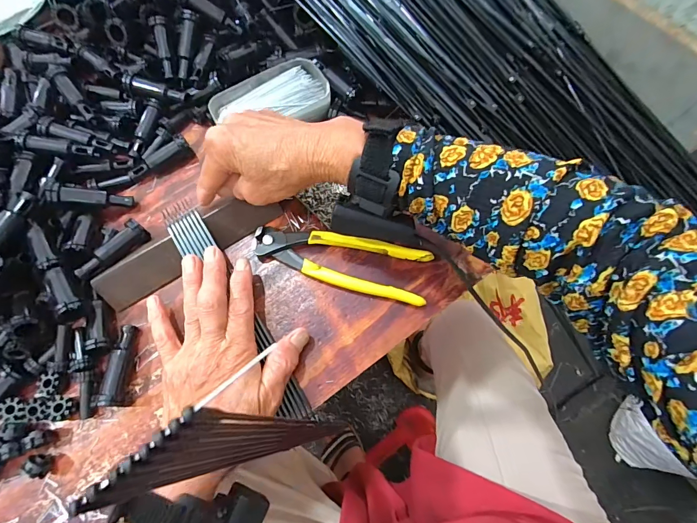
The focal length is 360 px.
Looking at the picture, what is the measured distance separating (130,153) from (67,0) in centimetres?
19.6

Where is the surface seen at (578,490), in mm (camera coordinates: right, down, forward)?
(275, 274, 430)

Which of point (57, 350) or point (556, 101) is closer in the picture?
point (57, 350)

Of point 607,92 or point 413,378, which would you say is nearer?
point 607,92

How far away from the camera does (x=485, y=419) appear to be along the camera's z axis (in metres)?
0.464

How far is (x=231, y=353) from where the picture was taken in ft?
0.916

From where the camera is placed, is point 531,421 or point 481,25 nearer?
point 481,25

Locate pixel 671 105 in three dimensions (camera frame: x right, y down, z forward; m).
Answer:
(0.319, -0.154, 0.355)

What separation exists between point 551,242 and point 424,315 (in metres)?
0.141

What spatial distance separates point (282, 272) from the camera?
1.125ft

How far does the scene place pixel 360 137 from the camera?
251 mm

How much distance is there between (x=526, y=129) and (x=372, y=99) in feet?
0.514

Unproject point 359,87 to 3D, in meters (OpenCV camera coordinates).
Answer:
(0.011, -0.179, 0.369)

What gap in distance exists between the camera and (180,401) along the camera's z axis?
0.903 feet

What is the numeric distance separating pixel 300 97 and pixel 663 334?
35.8 cm

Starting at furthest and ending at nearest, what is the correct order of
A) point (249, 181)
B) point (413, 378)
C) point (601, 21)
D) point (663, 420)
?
point (413, 378)
point (601, 21)
point (249, 181)
point (663, 420)

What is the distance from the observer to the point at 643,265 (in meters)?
0.186

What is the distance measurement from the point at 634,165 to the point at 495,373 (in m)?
0.299

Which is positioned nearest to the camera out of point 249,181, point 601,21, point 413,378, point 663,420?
point 663,420

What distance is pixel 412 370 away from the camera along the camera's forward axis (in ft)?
3.173

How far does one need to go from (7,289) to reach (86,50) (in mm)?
267

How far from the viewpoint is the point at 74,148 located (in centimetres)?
34.4

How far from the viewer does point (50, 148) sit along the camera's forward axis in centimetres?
34.1
